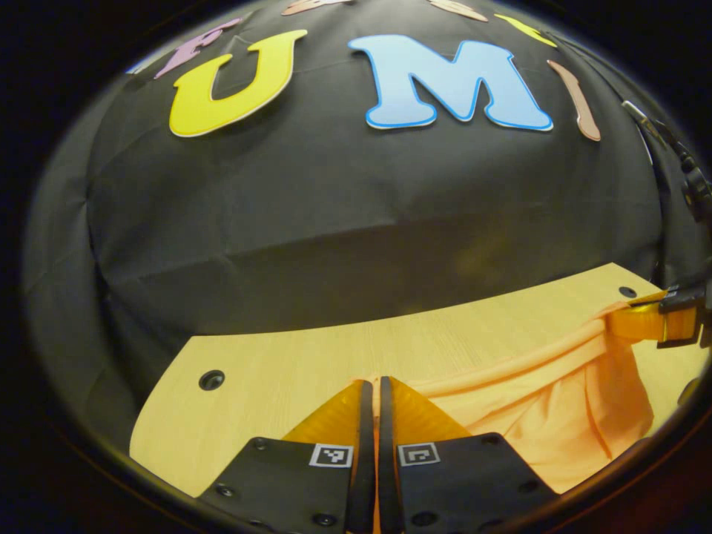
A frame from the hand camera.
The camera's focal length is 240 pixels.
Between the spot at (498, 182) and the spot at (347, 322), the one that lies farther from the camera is the spot at (347, 322).
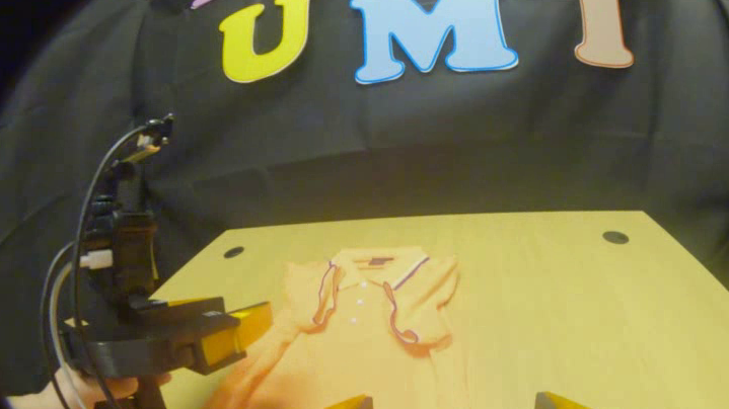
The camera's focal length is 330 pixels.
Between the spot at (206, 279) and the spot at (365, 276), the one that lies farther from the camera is the spot at (206, 279).
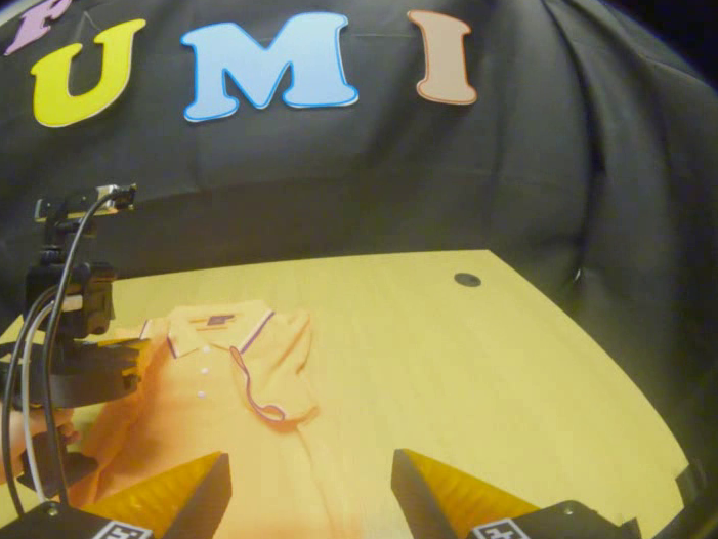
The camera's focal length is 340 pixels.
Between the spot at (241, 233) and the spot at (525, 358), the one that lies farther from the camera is the spot at (241, 233).
